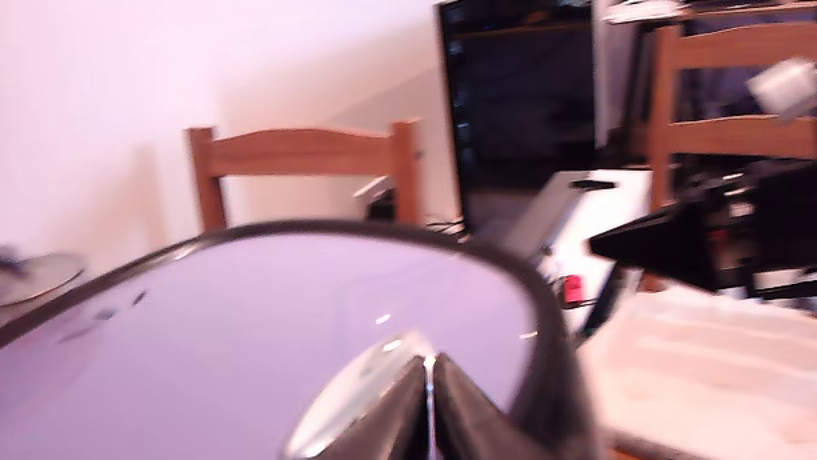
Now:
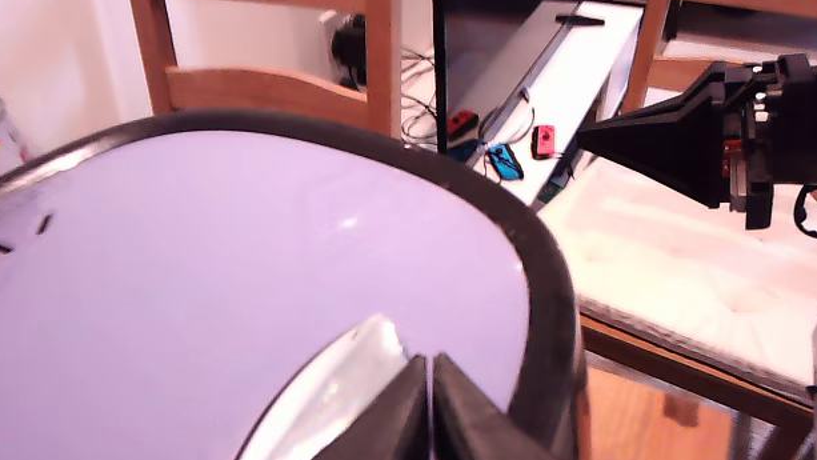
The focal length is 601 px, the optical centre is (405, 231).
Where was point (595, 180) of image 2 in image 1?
[628, 321]
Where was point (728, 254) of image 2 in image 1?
[774, 384]
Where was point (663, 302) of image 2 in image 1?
[714, 435]
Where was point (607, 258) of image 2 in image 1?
[649, 394]
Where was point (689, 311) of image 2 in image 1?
[743, 443]
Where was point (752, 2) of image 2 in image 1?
[746, 148]
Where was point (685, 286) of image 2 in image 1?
[735, 418]
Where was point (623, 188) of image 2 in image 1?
[656, 328]
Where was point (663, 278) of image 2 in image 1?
[710, 411]
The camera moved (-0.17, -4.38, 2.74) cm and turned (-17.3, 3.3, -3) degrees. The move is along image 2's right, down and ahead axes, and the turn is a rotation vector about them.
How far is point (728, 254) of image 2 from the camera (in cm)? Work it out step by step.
In image 1: (774, 384)
Lens distortion: small
Without the rotation = (774, 384) rotated by (17.3, -3.3, 3) degrees = (713, 214)
Shift in y = 214 - 254 = -40 px
Pixels from centre = 214 - 231 = -17 px
Depth = (focal length · move down - pixels from centre · move ahead) / shift = (601 · (-4.38) - (-17) · 2.74) / (-40) = (-2632.38 - (-46.58)) / (-40) = -2585.8 / (-40) = 64.6 cm
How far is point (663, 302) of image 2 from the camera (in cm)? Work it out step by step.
In image 1: (714, 435)
Lens distortion: small
Without the rotation = (714, 435) rotated by (17.3, -3.3, 3) degrees = (650, 257)
Shift in y = 257 - 302 = -45 px
Pixels from centre = 257 - 231 = 26 px
Depth = (focal length · move down - pixels from centre · move ahead) / shift = (601 · (-4.38) - 26 · 2.74) / (-45) = (-2632.38 - 71.24) / (-45) = -2703.62 / (-45) = 60.1 cm
